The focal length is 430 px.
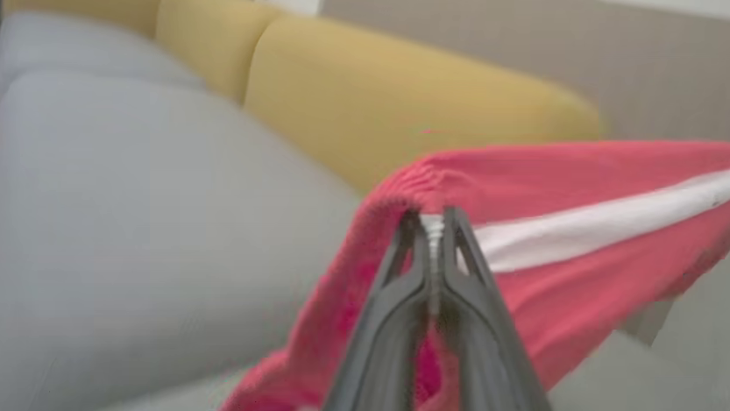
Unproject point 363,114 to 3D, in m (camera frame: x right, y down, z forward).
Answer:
(-0.002, -0.210, 0.990)

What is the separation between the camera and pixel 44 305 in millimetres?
454

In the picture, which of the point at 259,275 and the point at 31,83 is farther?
the point at 31,83

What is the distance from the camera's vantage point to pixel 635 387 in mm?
459

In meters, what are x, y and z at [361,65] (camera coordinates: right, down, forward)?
(-0.007, -0.333, 1.017)

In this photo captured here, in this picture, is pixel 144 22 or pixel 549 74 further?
pixel 144 22

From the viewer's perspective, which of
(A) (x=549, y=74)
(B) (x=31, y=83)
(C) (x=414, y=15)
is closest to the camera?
(A) (x=549, y=74)

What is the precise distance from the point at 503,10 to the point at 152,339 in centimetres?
102.6

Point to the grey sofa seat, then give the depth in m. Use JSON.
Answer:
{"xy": [131, 203], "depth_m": 0.619}

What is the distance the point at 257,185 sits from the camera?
76.8 centimetres

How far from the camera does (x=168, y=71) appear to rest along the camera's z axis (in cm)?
154.5

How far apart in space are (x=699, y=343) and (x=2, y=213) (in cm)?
132.9

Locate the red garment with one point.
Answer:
[571, 203]

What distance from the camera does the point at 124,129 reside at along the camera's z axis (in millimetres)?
863

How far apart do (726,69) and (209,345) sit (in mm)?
921

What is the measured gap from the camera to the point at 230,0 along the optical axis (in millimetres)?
1691

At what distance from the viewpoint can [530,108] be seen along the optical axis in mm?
686

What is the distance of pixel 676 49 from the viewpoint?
0.729 metres

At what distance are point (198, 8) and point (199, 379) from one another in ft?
5.809
